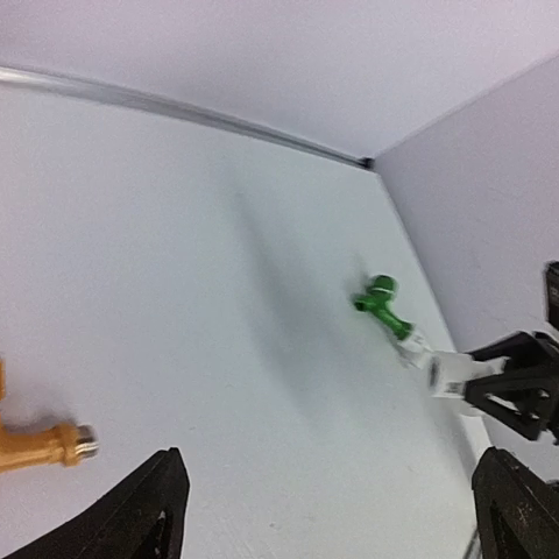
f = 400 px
The lateral correction needed for the metal strip seen at (68, 86) is to the left.
Depth-wise, along the approach, the metal strip seen at (68, 86) lies in front of the fingers by 11.2 inches.
The gripper, to aim squarely at the metal strip seen at (68, 86), must move in the image up.
